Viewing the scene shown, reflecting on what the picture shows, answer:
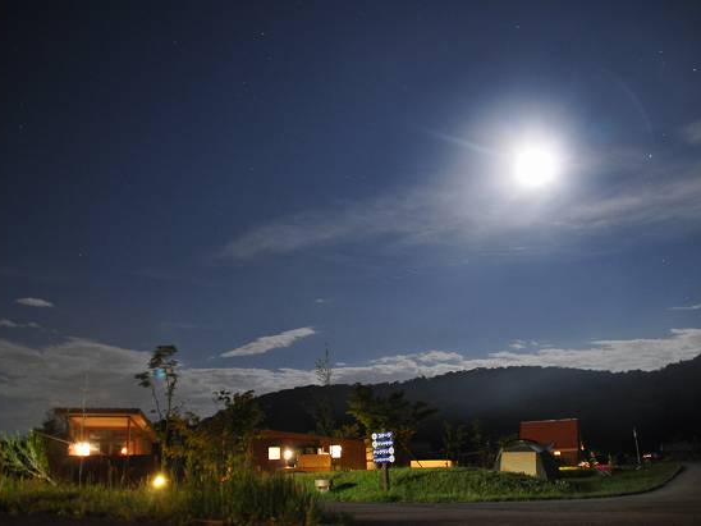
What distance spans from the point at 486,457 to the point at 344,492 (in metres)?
28.4

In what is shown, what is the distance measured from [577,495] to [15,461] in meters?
20.6

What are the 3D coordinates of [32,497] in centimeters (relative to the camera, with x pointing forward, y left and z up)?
(1067, 517, -382)

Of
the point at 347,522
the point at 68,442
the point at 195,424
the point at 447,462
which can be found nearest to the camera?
the point at 347,522

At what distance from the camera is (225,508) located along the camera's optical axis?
955 cm

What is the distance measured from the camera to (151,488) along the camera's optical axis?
11.3 meters

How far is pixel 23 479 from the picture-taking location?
13.2 meters

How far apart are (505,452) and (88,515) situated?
31787 mm

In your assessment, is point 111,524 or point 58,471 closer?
point 111,524

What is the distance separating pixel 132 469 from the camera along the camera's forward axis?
2482 centimetres

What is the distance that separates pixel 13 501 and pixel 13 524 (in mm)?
1295

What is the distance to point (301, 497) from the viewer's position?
1005 centimetres

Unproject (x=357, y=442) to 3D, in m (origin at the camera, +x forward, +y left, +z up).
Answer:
(49.50, -0.52, -13.48)

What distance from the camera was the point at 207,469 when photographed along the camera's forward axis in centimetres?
1111

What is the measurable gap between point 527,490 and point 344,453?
73.4 feet

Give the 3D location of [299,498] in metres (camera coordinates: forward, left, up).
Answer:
(10.00, 0.77, -3.58)

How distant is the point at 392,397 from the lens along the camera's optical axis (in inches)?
1300

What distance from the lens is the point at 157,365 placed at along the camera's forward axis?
26.5 meters

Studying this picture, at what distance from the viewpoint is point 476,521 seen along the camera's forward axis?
14.1 meters

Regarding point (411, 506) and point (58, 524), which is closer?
point (58, 524)

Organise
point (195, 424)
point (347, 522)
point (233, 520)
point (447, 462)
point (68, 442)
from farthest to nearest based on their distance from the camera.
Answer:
1. point (447, 462)
2. point (68, 442)
3. point (195, 424)
4. point (347, 522)
5. point (233, 520)

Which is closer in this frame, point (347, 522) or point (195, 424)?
point (347, 522)

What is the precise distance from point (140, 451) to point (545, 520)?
75.2 ft
